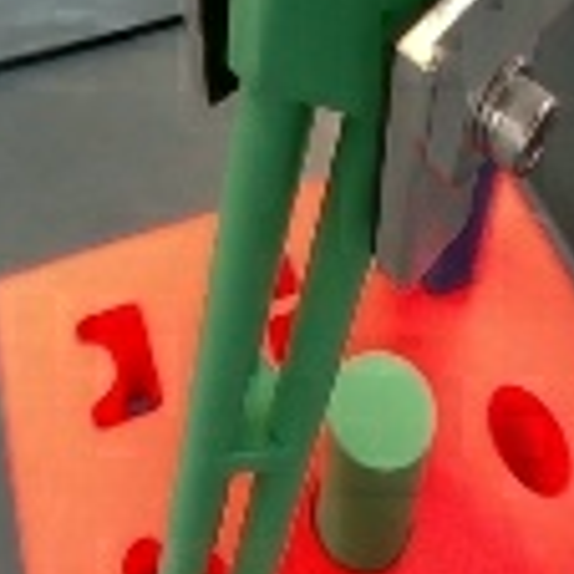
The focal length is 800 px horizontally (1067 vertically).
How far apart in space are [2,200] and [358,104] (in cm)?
32.8

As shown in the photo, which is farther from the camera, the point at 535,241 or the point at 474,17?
the point at 535,241

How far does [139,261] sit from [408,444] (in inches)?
5.67

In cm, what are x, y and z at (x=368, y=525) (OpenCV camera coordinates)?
(2.5, 5.6, 24.8)

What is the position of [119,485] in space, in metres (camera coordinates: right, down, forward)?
(-0.059, 0.053, 0.280)

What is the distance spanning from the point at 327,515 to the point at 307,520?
0.018 metres

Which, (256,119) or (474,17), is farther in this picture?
(256,119)

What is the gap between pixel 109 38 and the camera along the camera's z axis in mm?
481

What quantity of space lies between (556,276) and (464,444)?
0.262ft

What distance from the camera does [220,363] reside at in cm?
16.7

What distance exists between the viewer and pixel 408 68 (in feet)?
0.353

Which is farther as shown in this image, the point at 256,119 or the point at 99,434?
the point at 99,434

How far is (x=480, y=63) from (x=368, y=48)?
0.019m

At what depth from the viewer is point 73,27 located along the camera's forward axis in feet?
1.541

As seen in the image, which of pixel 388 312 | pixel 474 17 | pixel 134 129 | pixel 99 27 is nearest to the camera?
pixel 474 17

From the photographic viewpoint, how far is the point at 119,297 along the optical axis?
32.1 centimetres

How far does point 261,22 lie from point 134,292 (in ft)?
0.690

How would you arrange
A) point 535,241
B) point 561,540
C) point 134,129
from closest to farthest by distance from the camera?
1. point 561,540
2. point 535,241
3. point 134,129

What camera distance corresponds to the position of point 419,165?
11.8 centimetres

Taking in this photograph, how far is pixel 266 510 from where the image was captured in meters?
0.198

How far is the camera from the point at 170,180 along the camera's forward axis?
0.425 metres

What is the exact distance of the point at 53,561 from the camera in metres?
0.264

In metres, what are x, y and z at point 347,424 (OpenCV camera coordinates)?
(0.018, 0.031, 0.237)
